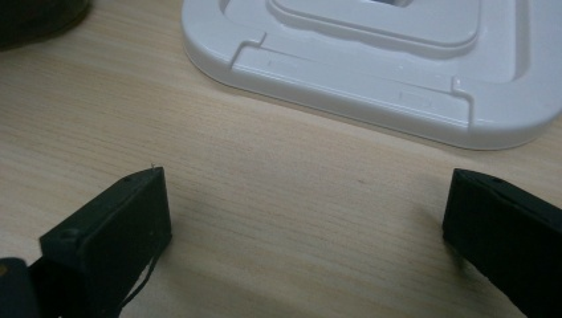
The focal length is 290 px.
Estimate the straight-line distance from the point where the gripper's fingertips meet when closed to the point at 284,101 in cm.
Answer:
3.3

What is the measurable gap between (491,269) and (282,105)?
0.09 m

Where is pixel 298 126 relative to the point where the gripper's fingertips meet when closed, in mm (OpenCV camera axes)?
(-1, -19, 3)

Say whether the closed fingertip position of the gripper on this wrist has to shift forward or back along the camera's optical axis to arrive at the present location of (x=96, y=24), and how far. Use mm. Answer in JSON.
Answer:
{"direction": "forward", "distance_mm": 31}

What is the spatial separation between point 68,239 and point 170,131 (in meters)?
0.07

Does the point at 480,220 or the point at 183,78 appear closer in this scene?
the point at 480,220

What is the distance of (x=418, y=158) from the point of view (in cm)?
10.9

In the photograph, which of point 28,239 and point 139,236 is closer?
point 139,236

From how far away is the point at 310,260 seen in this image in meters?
0.09

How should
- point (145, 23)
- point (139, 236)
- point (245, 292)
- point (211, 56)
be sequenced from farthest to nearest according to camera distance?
point (145, 23)
point (211, 56)
point (245, 292)
point (139, 236)

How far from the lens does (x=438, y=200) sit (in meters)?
0.10

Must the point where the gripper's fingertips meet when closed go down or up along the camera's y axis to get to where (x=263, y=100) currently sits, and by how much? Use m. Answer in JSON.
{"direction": "up", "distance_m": 0.031}

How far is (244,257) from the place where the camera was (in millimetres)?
92

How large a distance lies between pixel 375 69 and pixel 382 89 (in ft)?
0.04

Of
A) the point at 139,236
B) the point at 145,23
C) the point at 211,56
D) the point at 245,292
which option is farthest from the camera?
the point at 145,23

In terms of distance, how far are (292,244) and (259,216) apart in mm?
15

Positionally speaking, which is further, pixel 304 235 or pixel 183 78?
pixel 183 78

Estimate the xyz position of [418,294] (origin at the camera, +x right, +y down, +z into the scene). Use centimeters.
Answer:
(4.2, 4.2, 8.7)

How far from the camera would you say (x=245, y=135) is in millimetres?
113

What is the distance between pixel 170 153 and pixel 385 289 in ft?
0.29

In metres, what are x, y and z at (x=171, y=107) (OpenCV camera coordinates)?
(-0.045, -0.021, 0.120)

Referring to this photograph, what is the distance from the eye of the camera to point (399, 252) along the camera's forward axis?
93 millimetres

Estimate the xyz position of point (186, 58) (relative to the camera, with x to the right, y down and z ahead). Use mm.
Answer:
(-44, -46, 133)

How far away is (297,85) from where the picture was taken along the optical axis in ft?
0.37

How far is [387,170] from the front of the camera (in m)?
0.11

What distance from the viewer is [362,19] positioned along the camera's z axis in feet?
0.41

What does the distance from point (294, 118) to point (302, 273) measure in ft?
0.19
